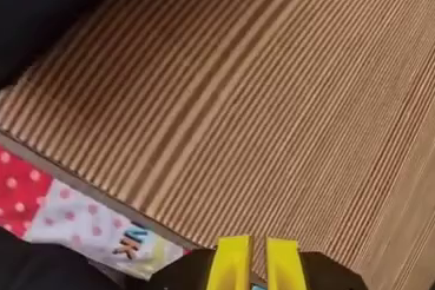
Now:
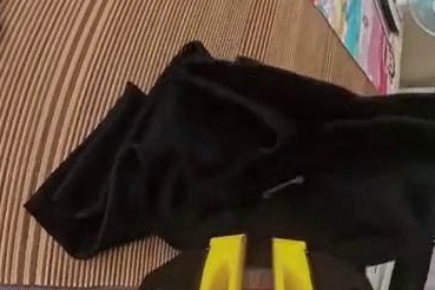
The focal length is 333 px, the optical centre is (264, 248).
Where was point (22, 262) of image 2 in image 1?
[143, 179]
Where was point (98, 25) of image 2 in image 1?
out of view
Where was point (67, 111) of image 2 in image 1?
[262, 38]
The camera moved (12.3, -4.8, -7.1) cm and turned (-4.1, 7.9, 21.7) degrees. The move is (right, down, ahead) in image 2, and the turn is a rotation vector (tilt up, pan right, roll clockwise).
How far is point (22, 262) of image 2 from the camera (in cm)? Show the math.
In image 1: (143, 179)
Lens distortion: too large to triangulate
Estimated depth ~ 35.2 cm
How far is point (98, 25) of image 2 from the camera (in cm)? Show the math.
In image 1: out of view, so can't triangulate
Estimated depth ~ 36.9 cm
